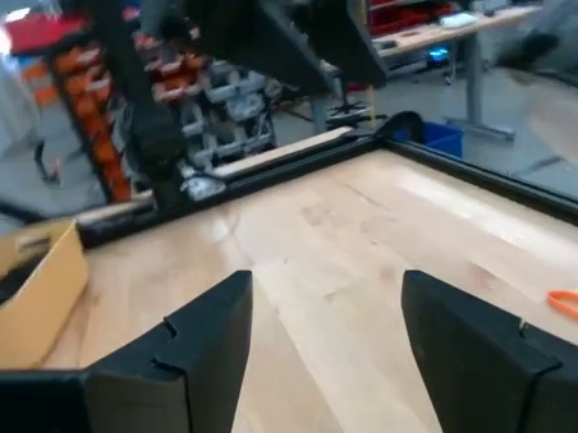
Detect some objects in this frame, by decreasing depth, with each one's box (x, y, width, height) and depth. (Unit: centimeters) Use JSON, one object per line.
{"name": "blue bin", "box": [395, 121, 68, 37], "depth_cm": 245.2}
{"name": "wooden desk", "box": [311, 6, 227, 136], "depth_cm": 245.1}

